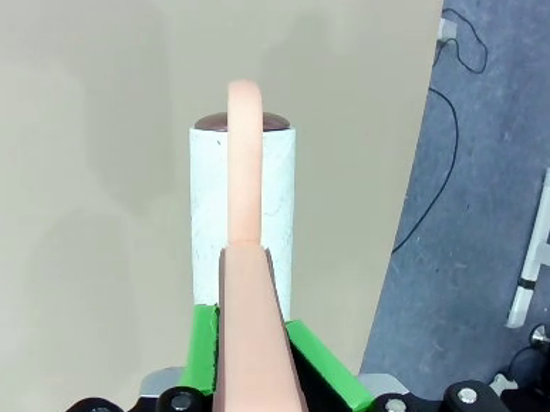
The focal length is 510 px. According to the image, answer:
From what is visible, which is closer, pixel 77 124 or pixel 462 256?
pixel 77 124

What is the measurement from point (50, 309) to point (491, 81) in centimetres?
144.7

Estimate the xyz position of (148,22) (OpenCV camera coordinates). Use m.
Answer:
(-0.083, -0.121, 0.316)

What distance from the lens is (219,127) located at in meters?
0.184

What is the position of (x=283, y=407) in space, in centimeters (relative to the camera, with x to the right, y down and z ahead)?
(0.2, 4.2, 10.1)

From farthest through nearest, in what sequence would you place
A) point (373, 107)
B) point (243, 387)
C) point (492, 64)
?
point (492, 64)
point (373, 107)
point (243, 387)

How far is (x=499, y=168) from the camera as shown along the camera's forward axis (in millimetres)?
1483

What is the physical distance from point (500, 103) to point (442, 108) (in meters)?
0.206

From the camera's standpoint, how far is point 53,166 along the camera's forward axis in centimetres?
31.8

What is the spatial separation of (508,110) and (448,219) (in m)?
0.395

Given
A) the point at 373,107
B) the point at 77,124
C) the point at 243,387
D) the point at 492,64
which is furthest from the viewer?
the point at 492,64

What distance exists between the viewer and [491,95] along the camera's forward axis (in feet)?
4.743

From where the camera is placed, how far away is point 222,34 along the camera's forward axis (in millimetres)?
327

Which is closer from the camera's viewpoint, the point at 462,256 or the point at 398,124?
the point at 398,124

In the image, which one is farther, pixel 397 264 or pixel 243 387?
pixel 397 264

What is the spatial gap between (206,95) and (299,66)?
6.6cm

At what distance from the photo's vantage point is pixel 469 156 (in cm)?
145.6

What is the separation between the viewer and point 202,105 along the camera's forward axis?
13.07 inches

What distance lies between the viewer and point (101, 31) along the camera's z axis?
1.020 ft

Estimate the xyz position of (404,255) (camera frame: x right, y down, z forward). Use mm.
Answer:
(372, 141, 1449)

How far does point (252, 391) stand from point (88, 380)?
0.939 ft

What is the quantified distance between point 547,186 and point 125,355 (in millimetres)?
1543

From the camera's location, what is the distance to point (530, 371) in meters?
1.630
